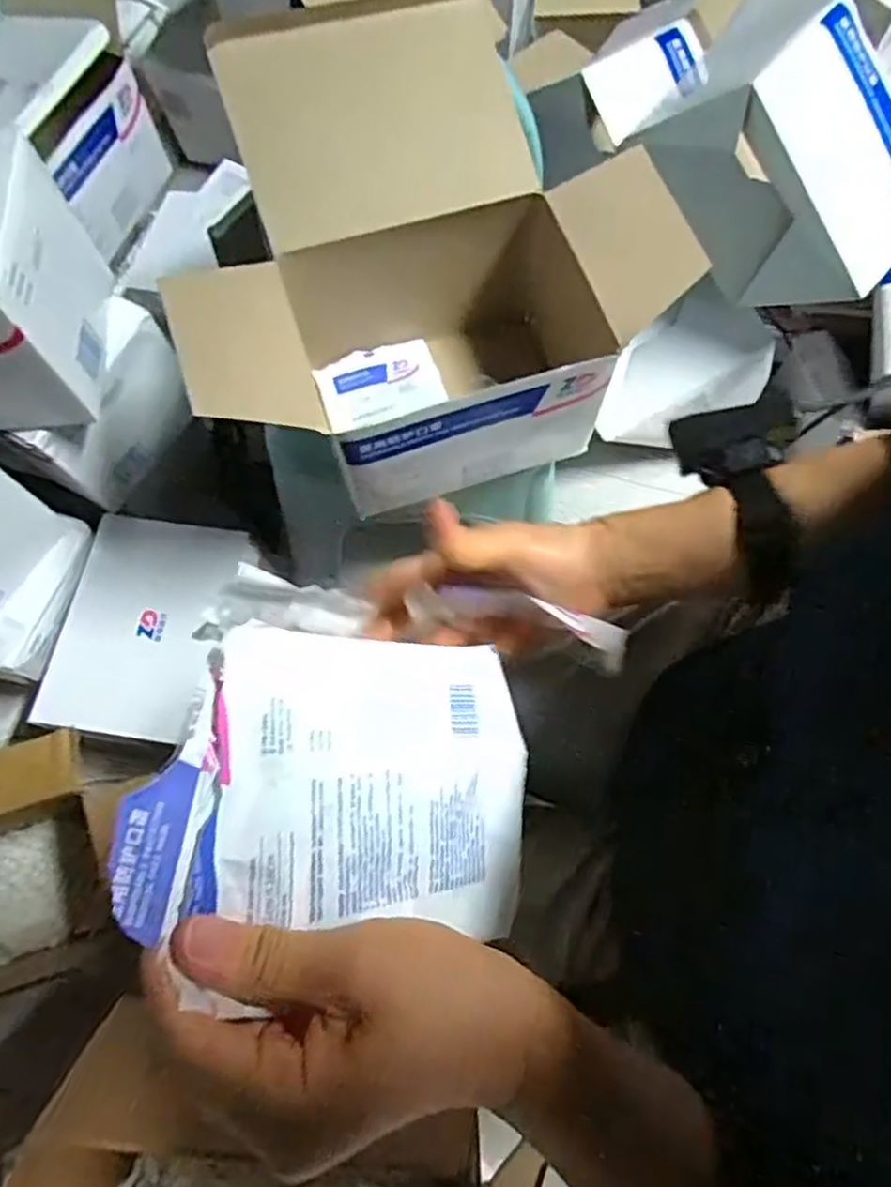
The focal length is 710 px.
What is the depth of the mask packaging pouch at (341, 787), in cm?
28.9
